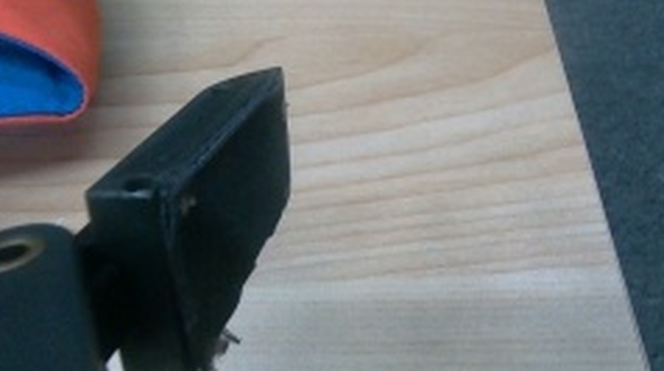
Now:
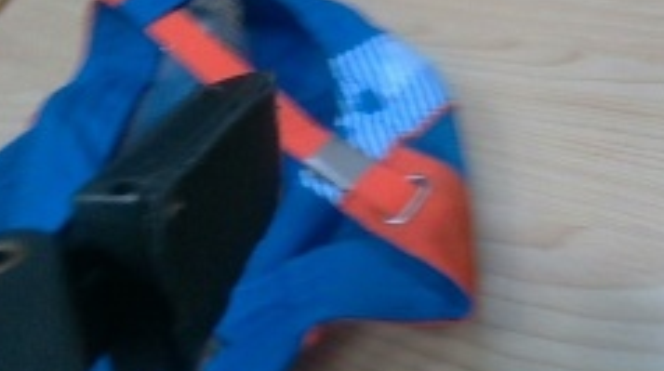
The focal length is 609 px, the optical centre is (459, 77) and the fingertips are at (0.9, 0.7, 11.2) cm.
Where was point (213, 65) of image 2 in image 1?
out of view
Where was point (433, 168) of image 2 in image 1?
out of view
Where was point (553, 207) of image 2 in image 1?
[238, 28]
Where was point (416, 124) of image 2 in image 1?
out of view
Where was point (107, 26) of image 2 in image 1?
out of view
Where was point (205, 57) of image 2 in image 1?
out of view
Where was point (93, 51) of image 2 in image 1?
out of view
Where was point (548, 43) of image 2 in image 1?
out of view
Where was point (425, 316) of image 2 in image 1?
[11, 112]
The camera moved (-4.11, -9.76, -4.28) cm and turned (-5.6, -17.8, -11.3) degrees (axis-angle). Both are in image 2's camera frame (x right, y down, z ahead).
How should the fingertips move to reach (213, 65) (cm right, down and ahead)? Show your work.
Match in image 1: out of view, so can't triangulate
Estimated depth ~ 24.1 cm
Right of the camera = (x - centre x) * depth / focal length = (213 - 459) * 24.1 / 609 = -9.7 cm
Down from the camera = (y - centre y) * depth / focal length = (65 - 77) * 24.1 / 609 = -0.5 cm
Offset = (right, down, depth) - fingertips = (-9.7, -0.5, 24.1) - (0.9, 0.7, 11.2) = (-10.6, -1.2, 12.9) cm
If I closed now, would that point be between the fingertips? no
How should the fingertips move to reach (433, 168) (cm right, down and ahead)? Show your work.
Match in image 1: out of view, so can't triangulate
Estimated depth ~ 21.3 cm
Right of the camera = (x - centre x) * depth / focal length = (433 - 459) * 21.3 / 609 = -0.9 cm
Down from the camera = (y - centre y) * depth / focal length = (168 - 77) * 21.3 / 609 = 3.2 cm
Offset = (right, down, depth) - fingertips = (-0.9, 3.2, 21.3) - (0.9, 0.7, 11.2) = (-1.8, 2.5, 10.1) cm
If I closed now, would that point be between the fingertips? no
